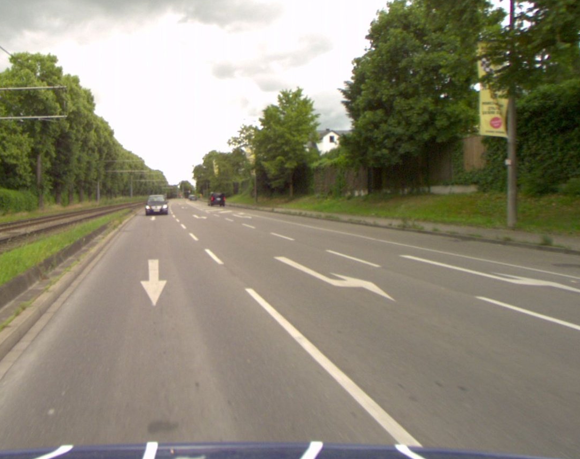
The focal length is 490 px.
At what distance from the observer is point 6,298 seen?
5830 millimetres

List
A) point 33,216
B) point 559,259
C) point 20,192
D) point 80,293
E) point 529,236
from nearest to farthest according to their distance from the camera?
point 80,293, point 559,259, point 529,236, point 33,216, point 20,192

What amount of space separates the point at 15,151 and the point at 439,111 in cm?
2969

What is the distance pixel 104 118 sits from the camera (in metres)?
71.7

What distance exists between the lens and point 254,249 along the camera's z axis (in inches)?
538

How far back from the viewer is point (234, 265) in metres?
10.7

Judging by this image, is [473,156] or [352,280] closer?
[352,280]

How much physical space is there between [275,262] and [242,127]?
227ft

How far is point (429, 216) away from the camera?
2584cm

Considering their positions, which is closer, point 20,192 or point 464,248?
point 464,248

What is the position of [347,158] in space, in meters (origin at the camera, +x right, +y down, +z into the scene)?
(3.83, -5.63, 40.89)

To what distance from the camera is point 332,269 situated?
34.4 feet

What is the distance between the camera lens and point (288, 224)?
24.1 m

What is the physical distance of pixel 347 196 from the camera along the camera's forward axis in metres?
41.0

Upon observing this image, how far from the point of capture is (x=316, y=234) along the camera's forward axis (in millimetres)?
18754

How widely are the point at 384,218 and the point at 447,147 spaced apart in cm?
598

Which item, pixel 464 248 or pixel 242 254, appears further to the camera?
pixel 464 248

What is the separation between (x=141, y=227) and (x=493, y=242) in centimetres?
1451

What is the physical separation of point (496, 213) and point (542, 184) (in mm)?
2160

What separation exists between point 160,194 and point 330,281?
32469 mm

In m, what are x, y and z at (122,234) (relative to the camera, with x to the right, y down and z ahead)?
(-7.12, 0.27, 19.50)

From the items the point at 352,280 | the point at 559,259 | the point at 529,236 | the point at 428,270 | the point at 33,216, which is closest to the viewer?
the point at 352,280

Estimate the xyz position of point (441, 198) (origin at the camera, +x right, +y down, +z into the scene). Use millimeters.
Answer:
(7431, -1751, 29329)
